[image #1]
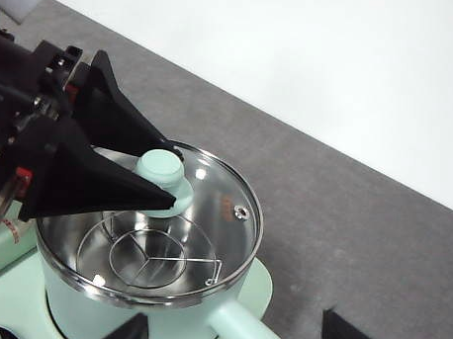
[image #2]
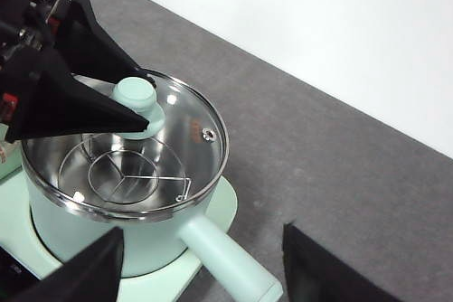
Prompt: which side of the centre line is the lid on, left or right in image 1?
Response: Left

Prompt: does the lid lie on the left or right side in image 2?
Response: Left

